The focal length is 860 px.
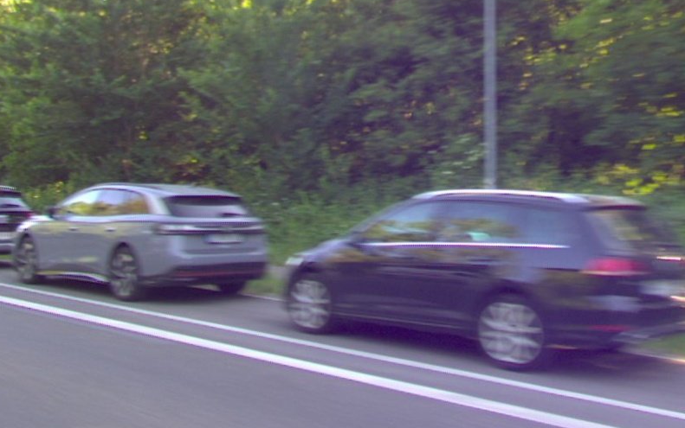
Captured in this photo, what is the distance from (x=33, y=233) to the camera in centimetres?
1382

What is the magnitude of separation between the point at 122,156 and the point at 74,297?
1515 centimetres

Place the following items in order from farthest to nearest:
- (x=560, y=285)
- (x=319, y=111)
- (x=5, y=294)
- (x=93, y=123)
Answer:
1. (x=93, y=123)
2. (x=319, y=111)
3. (x=5, y=294)
4. (x=560, y=285)

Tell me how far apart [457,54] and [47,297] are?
10.9m

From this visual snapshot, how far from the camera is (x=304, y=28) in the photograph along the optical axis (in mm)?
20743

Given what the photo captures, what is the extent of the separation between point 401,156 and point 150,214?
8.75 m

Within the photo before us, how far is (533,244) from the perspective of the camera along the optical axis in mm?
7107

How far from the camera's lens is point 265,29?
1987cm

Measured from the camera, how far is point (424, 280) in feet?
25.6

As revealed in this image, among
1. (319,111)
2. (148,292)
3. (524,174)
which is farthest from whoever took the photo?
(319,111)

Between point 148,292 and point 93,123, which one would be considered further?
point 93,123

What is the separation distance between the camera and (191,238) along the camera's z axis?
447 inches

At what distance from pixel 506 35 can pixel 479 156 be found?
2.72 metres

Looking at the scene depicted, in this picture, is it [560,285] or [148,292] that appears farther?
[148,292]

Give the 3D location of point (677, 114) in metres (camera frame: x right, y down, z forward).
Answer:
(6.94, -1.98, 17.09)

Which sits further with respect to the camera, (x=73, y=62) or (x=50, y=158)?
(x=50, y=158)

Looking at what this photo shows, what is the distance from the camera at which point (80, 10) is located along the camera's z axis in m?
26.2

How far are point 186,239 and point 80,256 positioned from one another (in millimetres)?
2109

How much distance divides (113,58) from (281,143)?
699 centimetres

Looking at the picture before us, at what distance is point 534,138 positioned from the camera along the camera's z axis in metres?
19.4

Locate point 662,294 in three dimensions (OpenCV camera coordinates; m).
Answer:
(2.56, 0.63, 6.68)

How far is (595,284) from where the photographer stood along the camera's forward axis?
6543mm

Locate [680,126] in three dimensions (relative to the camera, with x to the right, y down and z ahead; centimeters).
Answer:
(634, -158, 1555)
